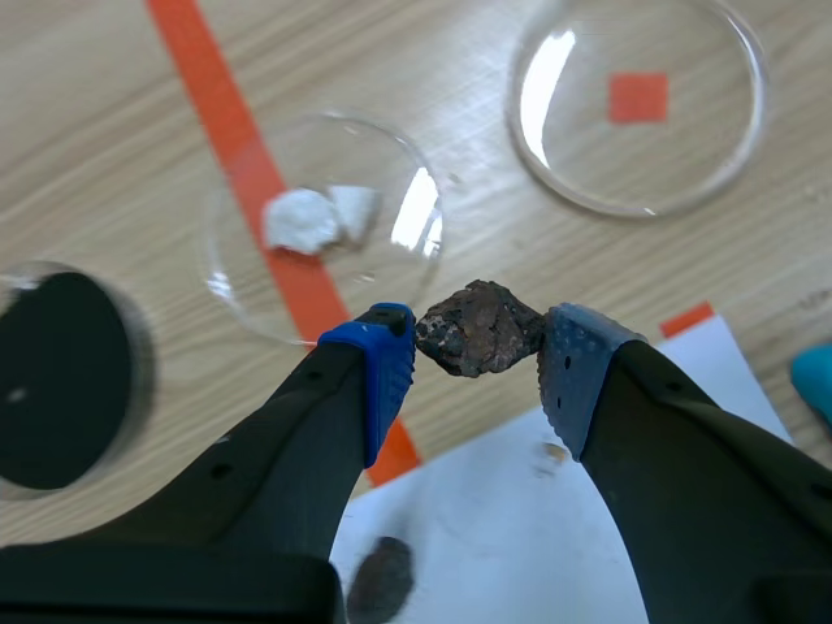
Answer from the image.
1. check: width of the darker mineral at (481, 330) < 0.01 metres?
no
